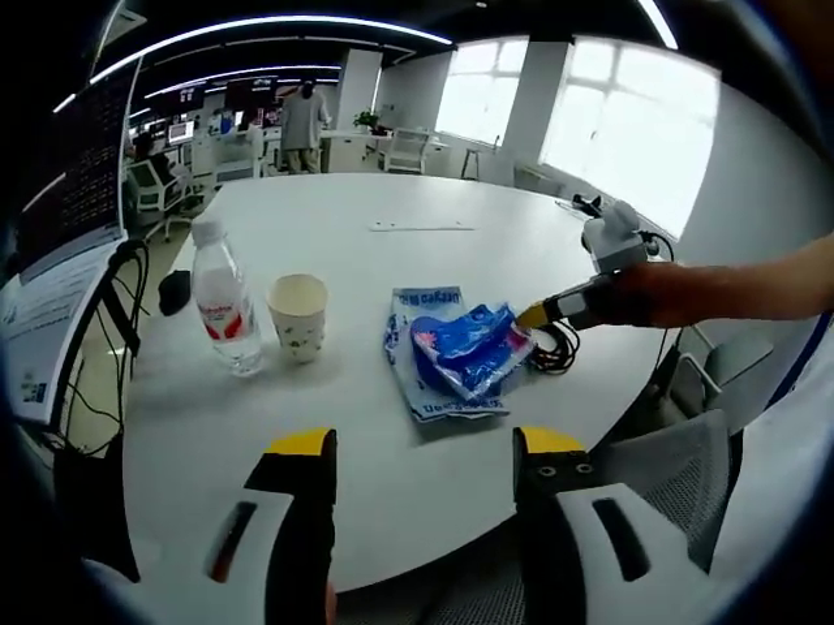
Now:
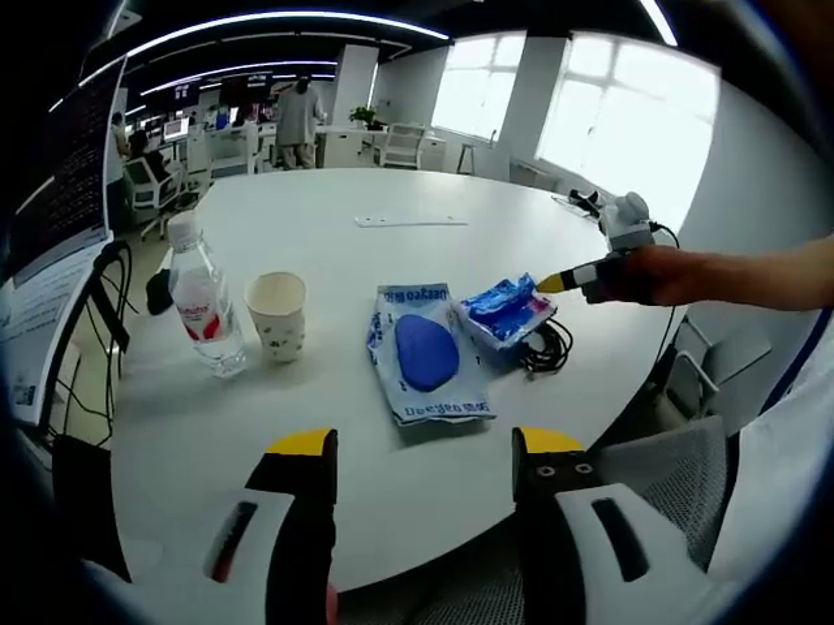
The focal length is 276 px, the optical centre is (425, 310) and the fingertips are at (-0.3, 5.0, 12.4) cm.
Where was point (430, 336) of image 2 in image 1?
[445, 337]
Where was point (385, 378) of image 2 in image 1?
[402, 377]
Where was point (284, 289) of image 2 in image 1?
[306, 291]
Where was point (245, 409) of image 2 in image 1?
[264, 408]
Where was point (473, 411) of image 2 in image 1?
[488, 407]
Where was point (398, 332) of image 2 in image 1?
[413, 333]
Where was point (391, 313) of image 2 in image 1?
[406, 315]
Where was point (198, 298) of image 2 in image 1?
[221, 298]
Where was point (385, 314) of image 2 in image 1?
[400, 316]
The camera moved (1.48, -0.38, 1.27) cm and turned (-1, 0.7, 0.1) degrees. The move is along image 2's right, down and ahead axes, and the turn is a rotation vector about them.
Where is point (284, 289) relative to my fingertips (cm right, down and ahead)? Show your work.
In image 1: (306, 291)
Lens distortion: too large to triangulate
Depth by eye ~ 26.8 cm
Right of the camera ~ -15.1 cm
Down from the camera ~ -2.2 cm
Offset = (right, down, depth) - fingertips = (-15.1, -2.2, 26.8) - (-0.3, 5.0, 12.4) = (-14.8, -7.2, 14.4) cm
Is that point where the fingertips would close? no
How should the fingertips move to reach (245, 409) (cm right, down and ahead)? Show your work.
In image 1: (264, 408)
Lens distortion: too large to triangulate
Depth by eye ~ 22.1 cm
Right of the camera ~ -18.1 cm
Down from the camera ~ 10.0 cm
Offset = (right, down, depth) - fingertips = (-18.1, 10.0, 22.1) - (-0.3, 5.0, 12.4) = (-17.8, 5.0, 9.7) cm
Is that point where the fingertips would close? no
